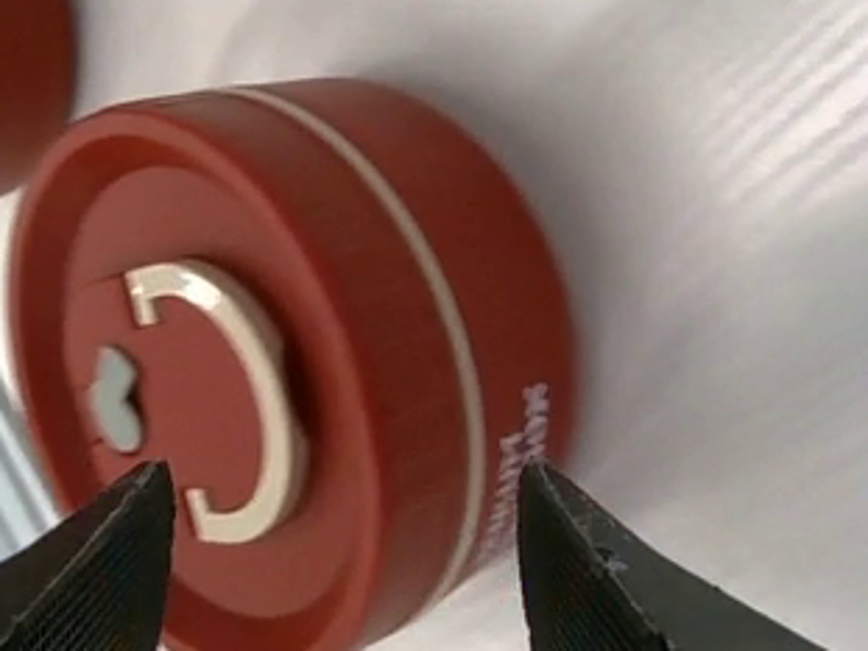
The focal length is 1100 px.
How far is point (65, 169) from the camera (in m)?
0.213
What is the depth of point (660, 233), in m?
0.198
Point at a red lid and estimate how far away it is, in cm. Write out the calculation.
Pixel: (288, 294)
Edge pixels: (149, 100), (434, 600)
Size in the image = sqrt((434 - 149)**2 + (600 - 100)**2) = 576 px
True size ~ 10.1 cm
Distance from the camera = focal length * true size / size in the image = 1100 * 10.1 / 576 = 19.3 cm
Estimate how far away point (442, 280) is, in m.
0.184
